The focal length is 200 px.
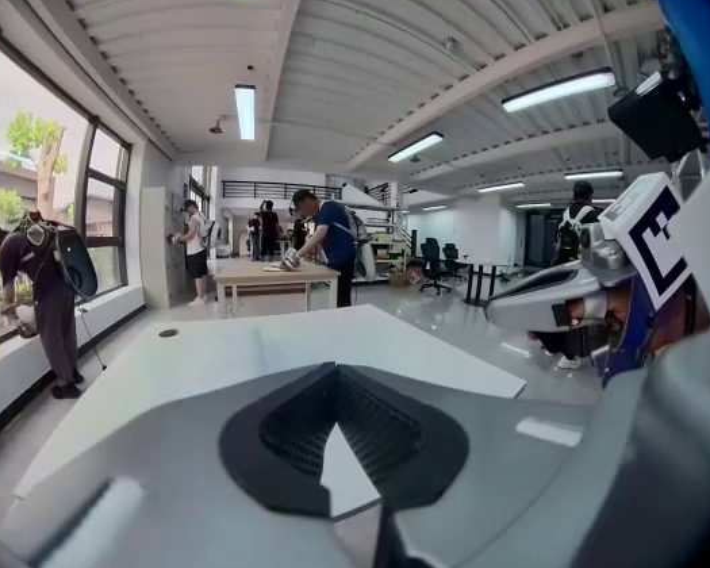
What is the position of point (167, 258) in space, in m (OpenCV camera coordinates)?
(-2.842, -0.322, 2.329)

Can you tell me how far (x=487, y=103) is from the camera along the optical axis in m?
1.824

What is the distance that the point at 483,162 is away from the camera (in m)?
3.394

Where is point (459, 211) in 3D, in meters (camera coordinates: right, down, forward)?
(3.246, -2.157, 5.747)

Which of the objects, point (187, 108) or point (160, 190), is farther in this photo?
point (160, 190)

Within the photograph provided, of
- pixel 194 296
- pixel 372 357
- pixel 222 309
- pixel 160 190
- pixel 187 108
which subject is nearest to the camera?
pixel 372 357

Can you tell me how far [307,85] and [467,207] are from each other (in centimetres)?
557.8

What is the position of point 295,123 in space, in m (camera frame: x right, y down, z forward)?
(-0.869, -2.464, 2.485)

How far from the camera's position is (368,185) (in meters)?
5.798

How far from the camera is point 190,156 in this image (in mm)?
2891

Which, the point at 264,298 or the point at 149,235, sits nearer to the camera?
the point at 149,235

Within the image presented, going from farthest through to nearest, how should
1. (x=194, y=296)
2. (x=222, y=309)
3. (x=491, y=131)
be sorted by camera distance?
(x=194, y=296) > (x=491, y=131) > (x=222, y=309)

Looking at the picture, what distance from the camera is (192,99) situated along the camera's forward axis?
1467mm

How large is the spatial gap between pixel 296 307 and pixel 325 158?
3.375 meters

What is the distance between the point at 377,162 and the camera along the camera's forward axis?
13.819 ft

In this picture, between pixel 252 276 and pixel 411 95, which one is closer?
pixel 252 276

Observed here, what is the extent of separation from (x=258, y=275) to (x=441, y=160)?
450.0cm

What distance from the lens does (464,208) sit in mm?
5664

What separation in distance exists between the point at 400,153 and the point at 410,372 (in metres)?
3.608

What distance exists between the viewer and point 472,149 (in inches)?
126.46

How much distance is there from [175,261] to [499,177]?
732.6cm

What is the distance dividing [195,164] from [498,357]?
5.835 m

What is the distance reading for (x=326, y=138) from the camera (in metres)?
3.124
